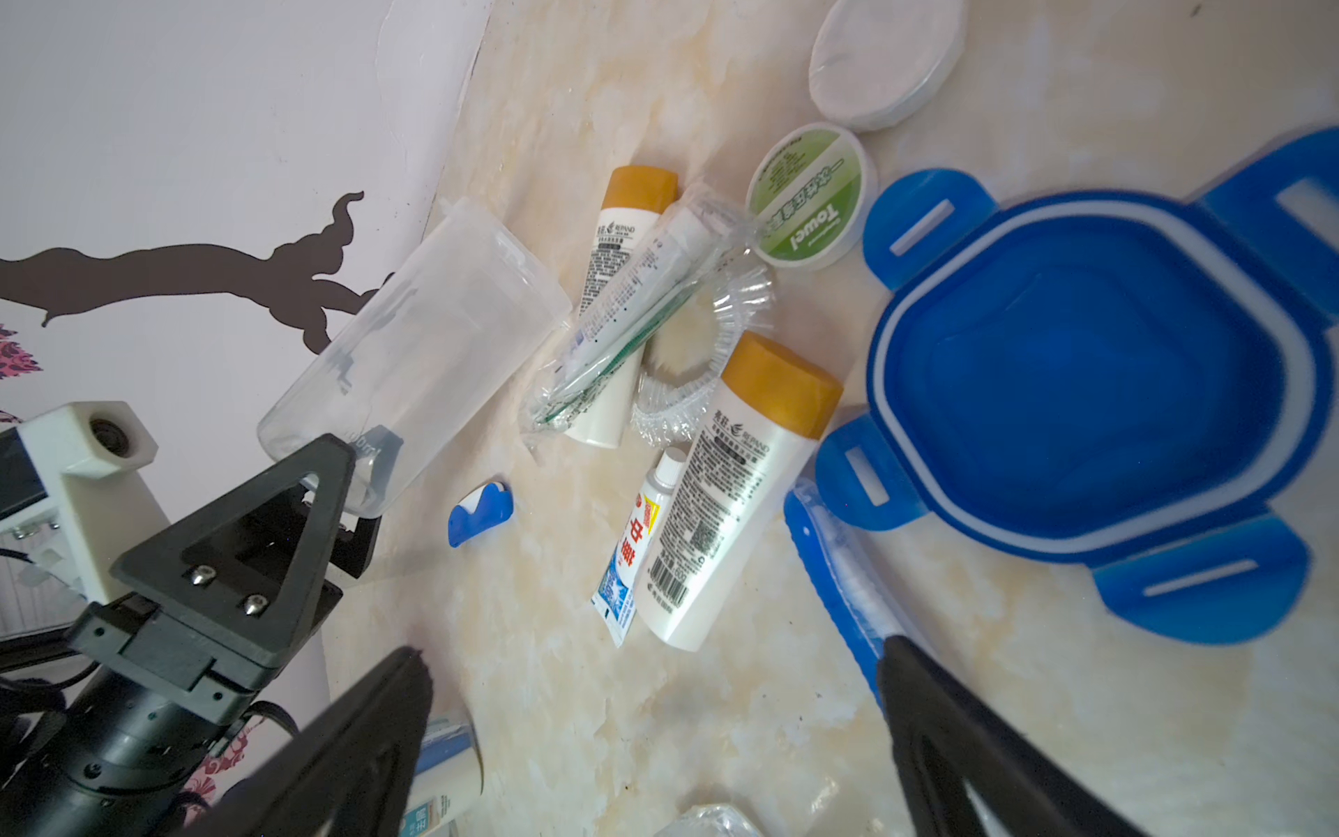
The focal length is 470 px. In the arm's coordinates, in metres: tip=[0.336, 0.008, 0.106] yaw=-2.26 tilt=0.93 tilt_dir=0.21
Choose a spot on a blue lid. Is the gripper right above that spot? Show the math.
Blue lid: pixel (1086, 376)
Spot straight below the gripper: (847, 580)
Offset right in the image ≈ 0.060 m
Offset up in the image ≈ 0.059 m
Image right, in the arm's axes = (cos(yaw), sin(yaw)) = (cos(-2.26), sin(-2.26)) = (-0.636, -0.772)
Image up, in the arm's axes = (-sin(yaw), cos(yaw)) = (0.772, -0.636)
Move = offset right * image right + offset up * image up = 0.060 * (-0.636, -0.772) + 0.059 * (0.772, -0.636) = (0.007, -0.084) m
New position = tip + move = (0.336, 0.008) + (0.007, -0.084) = (0.343, -0.076) m
Length of the move = sqrt(0.007^2 + (-0.084)^2) = 0.084 m
Lined up (within 0.02 m)? 0.084 >= 0.02, so no
